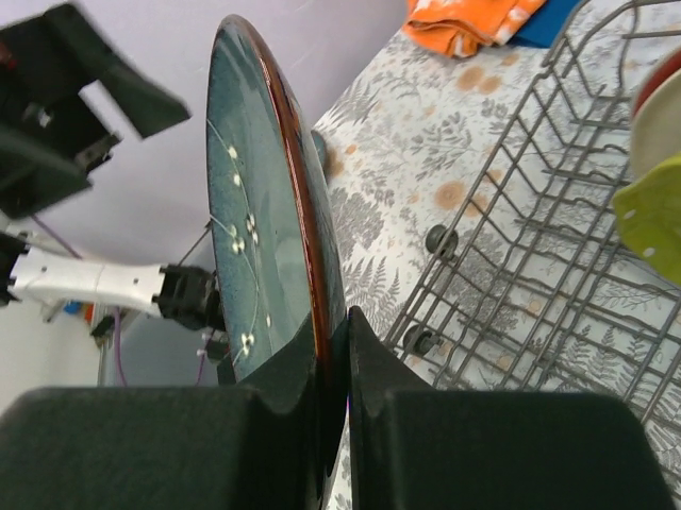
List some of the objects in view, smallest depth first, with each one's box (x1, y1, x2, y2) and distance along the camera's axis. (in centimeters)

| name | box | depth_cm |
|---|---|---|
| white bowl | [630, 70, 681, 178] | 24.2 |
| yellow green bowl | [613, 153, 681, 285] | 25.5 |
| metal dish rack | [385, 0, 681, 502] | 39.6 |
| blue cloth | [510, 0, 581, 48] | 49.7 |
| orange cloth | [403, 0, 546, 57] | 56.2 |

